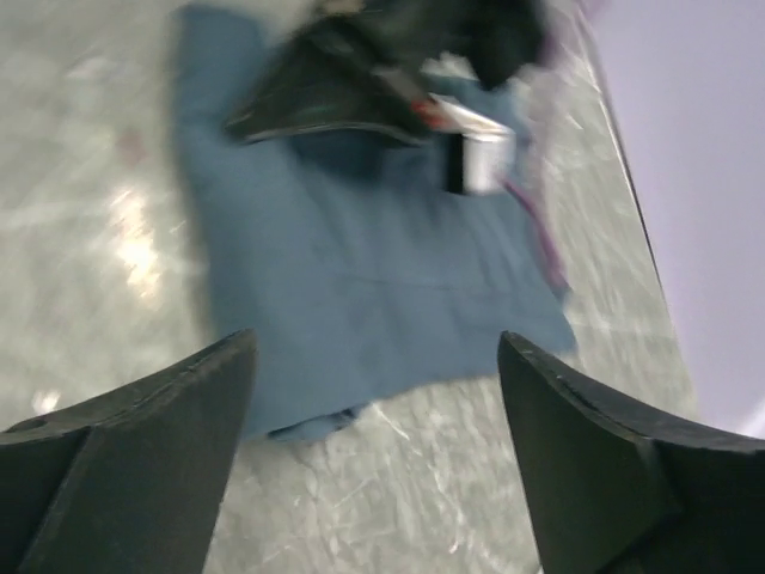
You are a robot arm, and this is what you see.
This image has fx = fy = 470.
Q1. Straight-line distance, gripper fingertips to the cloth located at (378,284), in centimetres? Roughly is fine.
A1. 19 cm.

